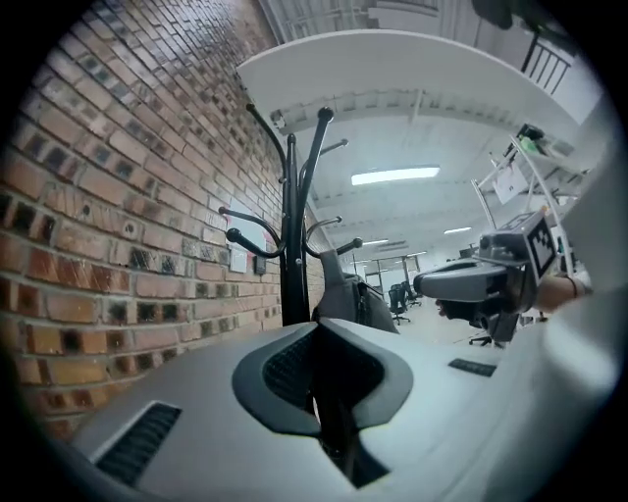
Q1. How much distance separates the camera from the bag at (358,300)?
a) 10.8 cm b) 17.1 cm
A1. b) 17.1 cm

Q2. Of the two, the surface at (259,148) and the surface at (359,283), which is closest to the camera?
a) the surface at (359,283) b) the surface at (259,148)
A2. a) the surface at (359,283)

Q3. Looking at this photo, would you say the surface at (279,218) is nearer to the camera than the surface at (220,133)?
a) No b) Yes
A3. a) No

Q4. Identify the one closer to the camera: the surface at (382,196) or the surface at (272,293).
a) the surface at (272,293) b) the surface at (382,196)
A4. a) the surface at (272,293)

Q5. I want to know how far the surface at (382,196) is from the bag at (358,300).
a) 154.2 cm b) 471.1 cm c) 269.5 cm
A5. c) 269.5 cm

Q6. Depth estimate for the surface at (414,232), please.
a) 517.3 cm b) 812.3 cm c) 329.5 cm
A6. c) 329.5 cm

